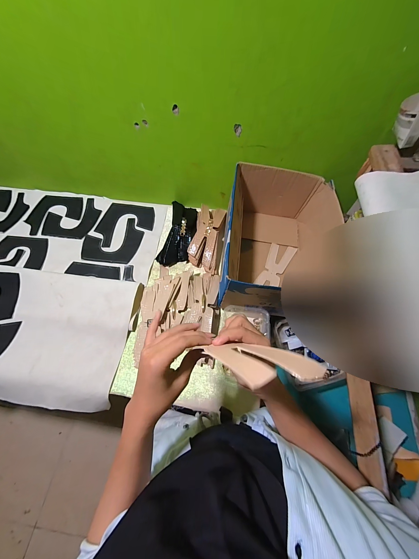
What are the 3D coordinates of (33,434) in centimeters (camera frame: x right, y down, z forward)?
(-91.0, 79.9, 113.0)

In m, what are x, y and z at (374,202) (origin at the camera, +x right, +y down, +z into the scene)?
(0.281, -0.131, 0.373)

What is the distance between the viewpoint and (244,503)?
7.56 inches

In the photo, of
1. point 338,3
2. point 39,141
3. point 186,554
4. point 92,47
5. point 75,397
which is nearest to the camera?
point 186,554

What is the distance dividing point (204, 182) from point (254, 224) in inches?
8.17

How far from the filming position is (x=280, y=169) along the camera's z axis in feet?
1.96

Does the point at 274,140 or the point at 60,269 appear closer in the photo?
the point at 274,140

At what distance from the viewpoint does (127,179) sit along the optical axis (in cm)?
71.4

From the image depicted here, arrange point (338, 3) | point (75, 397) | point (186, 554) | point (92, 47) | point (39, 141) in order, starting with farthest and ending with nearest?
point (39, 141), point (75, 397), point (92, 47), point (338, 3), point (186, 554)

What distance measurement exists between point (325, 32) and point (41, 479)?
1836mm

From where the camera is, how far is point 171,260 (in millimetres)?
665

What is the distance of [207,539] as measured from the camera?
0.17 meters

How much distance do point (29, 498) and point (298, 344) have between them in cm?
143.6

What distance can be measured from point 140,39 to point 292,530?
2.387ft

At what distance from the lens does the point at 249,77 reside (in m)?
0.43

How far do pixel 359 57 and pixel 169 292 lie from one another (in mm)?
623

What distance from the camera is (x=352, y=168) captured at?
22.03 inches

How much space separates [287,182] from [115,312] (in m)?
0.60

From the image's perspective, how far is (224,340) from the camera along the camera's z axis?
0.27 meters

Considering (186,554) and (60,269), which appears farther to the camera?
(60,269)

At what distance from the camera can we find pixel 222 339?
0.27 metres

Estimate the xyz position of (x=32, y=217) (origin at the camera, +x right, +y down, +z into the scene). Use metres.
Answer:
(-0.626, -0.218, 0.773)

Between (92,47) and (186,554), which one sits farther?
(92,47)
